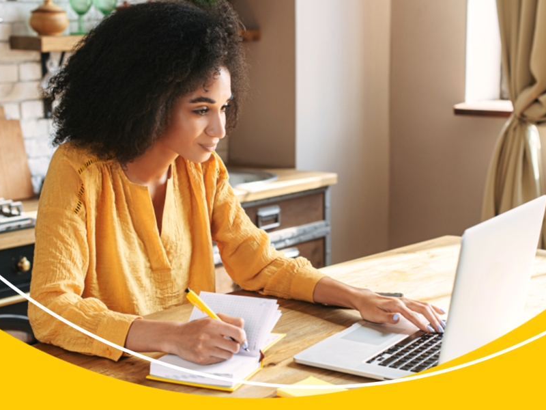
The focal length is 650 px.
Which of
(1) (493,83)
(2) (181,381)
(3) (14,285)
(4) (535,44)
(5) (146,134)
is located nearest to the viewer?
(2) (181,381)

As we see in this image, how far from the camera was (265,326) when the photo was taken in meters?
1.10

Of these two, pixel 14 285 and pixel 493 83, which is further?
pixel 493 83

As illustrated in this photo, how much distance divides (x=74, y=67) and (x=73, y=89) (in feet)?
0.17

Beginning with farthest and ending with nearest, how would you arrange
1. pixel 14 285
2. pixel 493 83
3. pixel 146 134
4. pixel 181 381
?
1. pixel 493 83
2. pixel 14 285
3. pixel 146 134
4. pixel 181 381

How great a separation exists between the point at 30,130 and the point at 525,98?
1.97 metres

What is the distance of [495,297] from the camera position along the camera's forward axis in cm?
94

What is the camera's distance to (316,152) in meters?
3.10

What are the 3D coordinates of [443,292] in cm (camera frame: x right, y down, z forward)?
(37, 19, 143)

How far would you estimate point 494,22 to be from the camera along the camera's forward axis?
9.82 ft

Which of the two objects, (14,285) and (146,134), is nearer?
(146,134)

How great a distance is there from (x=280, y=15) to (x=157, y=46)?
172 centimetres

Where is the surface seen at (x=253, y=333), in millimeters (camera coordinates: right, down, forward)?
(-33, 215, 1099)

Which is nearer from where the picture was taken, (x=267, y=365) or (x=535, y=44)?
(x=267, y=365)

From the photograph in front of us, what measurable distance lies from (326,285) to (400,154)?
210cm

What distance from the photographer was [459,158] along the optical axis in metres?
3.05

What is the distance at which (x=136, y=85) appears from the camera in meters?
1.38

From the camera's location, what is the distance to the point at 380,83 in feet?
10.9

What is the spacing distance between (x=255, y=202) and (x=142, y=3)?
3.86 ft

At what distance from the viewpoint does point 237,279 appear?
1550mm

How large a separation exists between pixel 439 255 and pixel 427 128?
1.58 m

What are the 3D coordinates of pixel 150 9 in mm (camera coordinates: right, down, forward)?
(-263, -420, 1406)

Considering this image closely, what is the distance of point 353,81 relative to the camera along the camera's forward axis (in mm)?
3189
